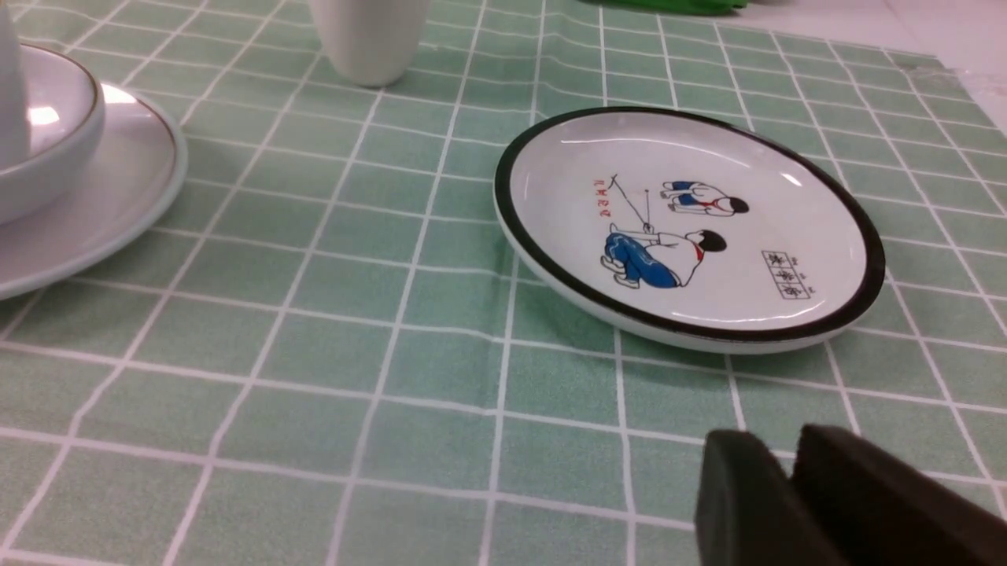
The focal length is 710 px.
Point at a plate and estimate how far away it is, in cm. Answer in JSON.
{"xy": [683, 226], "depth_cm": 37.8}
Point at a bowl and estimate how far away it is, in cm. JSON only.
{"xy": [60, 85], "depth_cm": 33.0}
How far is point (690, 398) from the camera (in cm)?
30.0
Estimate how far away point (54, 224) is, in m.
0.311
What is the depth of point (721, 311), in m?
0.333
